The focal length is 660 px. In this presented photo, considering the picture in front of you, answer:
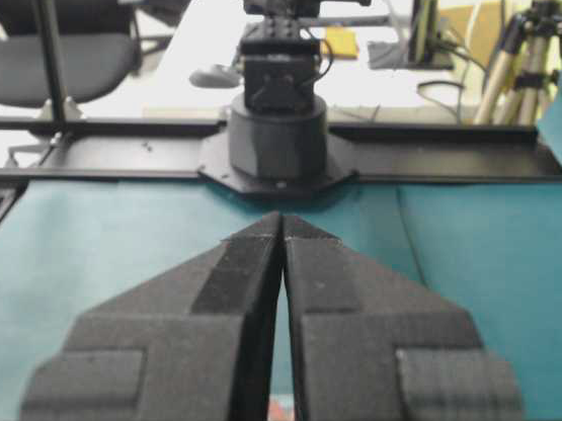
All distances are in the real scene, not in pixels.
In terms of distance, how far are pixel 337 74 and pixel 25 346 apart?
0.825m

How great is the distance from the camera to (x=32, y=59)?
69.44 inches

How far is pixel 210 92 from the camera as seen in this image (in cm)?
107.8

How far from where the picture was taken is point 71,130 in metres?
0.764

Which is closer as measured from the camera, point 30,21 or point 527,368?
point 527,368

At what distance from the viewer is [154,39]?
8.469 ft

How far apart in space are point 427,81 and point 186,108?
0.433 meters

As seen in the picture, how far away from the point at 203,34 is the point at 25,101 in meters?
0.507

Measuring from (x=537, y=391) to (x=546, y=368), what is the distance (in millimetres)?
25

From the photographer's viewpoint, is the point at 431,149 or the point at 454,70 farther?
the point at 454,70

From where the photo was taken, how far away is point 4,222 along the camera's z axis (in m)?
0.597

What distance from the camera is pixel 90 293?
515mm

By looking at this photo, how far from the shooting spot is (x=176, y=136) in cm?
76.6

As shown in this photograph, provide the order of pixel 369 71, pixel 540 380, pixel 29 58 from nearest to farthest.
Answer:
1. pixel 540 380
2. pixel 369 71
3. pixel 29 58

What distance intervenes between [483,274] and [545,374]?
0.380 ft

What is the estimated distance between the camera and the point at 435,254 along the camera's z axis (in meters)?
0.581

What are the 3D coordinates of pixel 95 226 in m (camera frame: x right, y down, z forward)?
(-0.166, 0.014, 0.594)

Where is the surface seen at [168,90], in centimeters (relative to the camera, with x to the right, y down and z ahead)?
(-18.4, -19.6, 107.8)

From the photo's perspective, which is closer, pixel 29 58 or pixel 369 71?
pixel 369 71

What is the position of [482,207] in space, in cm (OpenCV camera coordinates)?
(20.1, -0.3, 65.3)

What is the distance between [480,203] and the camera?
65.8 cm

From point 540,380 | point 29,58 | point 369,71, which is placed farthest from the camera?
point 29,58

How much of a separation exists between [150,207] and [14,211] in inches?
4.85
